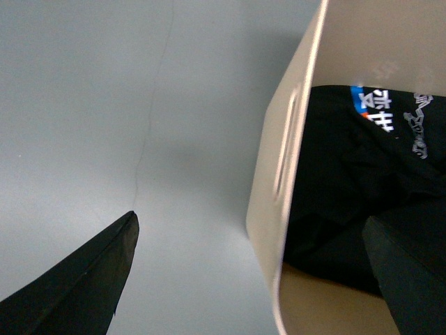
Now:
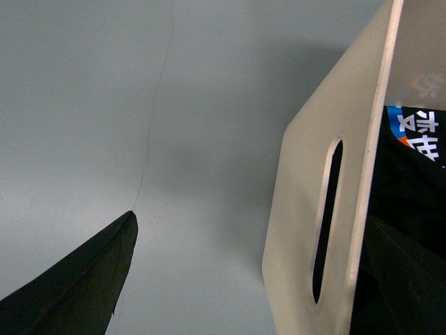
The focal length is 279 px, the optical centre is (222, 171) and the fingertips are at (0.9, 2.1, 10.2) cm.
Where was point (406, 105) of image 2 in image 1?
[366, 85]
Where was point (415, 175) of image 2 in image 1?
[373, 143]
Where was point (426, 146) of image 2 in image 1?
[383, 121]
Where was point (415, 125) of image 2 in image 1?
[373, 102]
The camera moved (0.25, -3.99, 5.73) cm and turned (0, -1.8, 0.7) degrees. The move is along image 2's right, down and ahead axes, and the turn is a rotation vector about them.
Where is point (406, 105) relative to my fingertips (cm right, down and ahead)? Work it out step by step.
In image 1: (366, 85)
Lens distortion: small
With the camera's turn undone = (366, 85) rotated by (0, 1.8, -0.7) degrees = (376, 82)
Parallax in x = 376 - 406 = -30 px
Pixels from centre = 376 - 222 = 154 px
Depth = (focal length * move right - pixels from centre * move ahead) / parallax = (279 * 0.25 - 154 * 5.73) / (-30) = (69.75 - 882.42) / (-30) = -812.67 / (-30) = 27.1 cm
Right of the camera: about 18.1 cm
Down from the camera: about -6.5 cm
From the fingertips = (right, down, depth) - fingertips = (18.1, -6.5, 27.1) - (0.9, 2.1, 10.2) = (17.2, -8.6, 16.9) cm
Between the fingers? no
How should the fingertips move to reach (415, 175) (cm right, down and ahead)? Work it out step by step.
In image 1: (373, 143)
Lens distortion: small
With the camera's turn undone = (373, 143) rotated by (0, 1.8, -0.7) degrees = (384, 141)
Parallax in y = 141 - 175 = -34 px
Pixels from centre = 141 - 171 = -30 px
Depth = (focal length * move down - pixels from centre * move ahead) / parallax = (279 * (-3.99) - (-30) * 5.73) / (-34) = (-1113.21 - (-171.9)) / (-34) = -941.31 / (-34) = 27.7 cm
Right of the camera: about 19.4 cm
Down from the camera: about 0.4 cm
From the fingertips = (right, down, depth) - fingertips = (19.4, 0.4, 27.7) - (0.9, 2.1, 10.2) = (18.5, -1.7, 17.5) cm
Between the fingers? no
